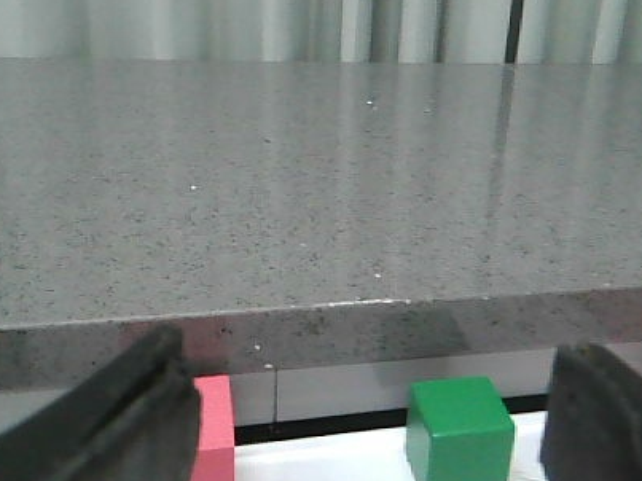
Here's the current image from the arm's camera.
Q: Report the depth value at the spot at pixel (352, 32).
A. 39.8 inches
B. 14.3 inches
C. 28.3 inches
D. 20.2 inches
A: A
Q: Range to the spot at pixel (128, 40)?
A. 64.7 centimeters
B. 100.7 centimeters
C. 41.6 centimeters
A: B
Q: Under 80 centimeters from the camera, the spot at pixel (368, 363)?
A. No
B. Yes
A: B
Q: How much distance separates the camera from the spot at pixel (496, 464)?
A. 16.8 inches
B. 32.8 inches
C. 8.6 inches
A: A
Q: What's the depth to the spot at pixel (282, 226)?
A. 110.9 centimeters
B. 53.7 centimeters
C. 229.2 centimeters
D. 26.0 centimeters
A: B
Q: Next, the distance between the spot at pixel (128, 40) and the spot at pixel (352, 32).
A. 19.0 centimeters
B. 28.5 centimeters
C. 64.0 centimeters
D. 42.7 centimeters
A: B
